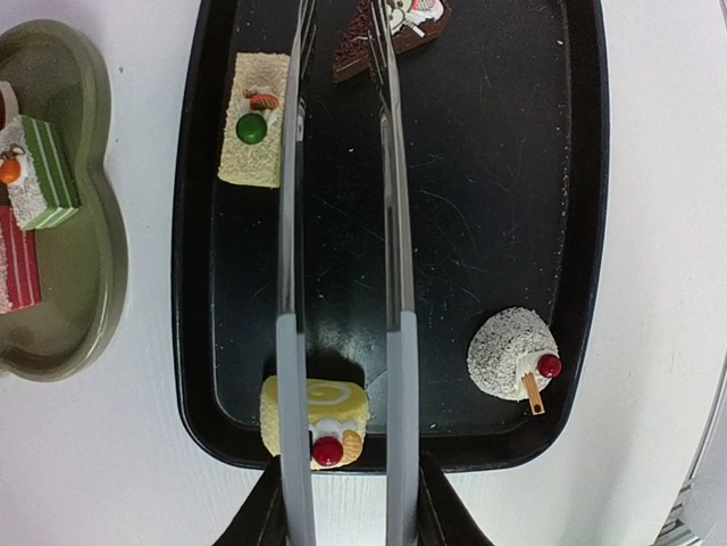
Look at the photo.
Q1. Of pixel (105,299) and pixel (251,126), which is a longer way from the camera? Return JSON.
A1. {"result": "pixel (105,299)"}

Q2. Checking: how far is pixel (434,386) from my camera right now, in cm? Return JSON.
A2. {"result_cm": 23.1}

Q3. How far away does pixel (335,160) sit from the point where this was shot, in cm? Return JSON.
A3. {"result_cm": 20.8}

Q4. Estimate the true distance between pixel (434,386) and pixel (567,283). Answer in cm. Return JSON.
A4. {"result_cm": 10.5}

Q5. Please estimate how far pixel (105,299) lies from pixel (199,390). Answer in cm. Return JSON.
A5. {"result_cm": 7.7}

Q6. How far would I have to move to get from pixel (251,126) to pixel (335,160) in a straight line, in cm? Return JSON.
A6. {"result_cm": 5.9}

